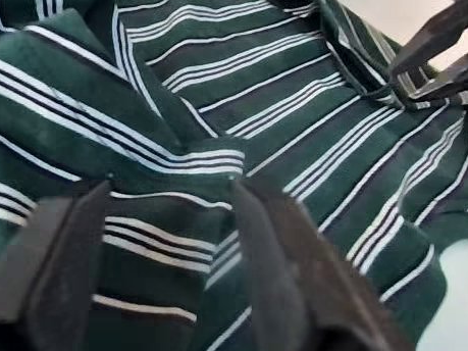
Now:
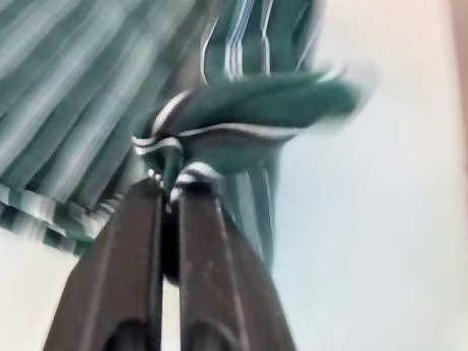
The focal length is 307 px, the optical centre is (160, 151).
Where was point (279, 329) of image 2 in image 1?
on the gripper
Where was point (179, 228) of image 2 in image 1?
on the gripper
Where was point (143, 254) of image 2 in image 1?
on the gripper
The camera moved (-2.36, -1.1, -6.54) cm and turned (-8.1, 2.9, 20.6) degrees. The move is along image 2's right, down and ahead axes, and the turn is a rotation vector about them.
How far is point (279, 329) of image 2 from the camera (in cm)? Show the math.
Same point in image 1: it moves with the camera, so can't triangulate
Estimated depth ≈ 5.3 cm
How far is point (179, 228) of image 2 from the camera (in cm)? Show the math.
Same point in image 1: it moves with the camera, so can't triangulate
Estimated depth ≈ 6.7 cm
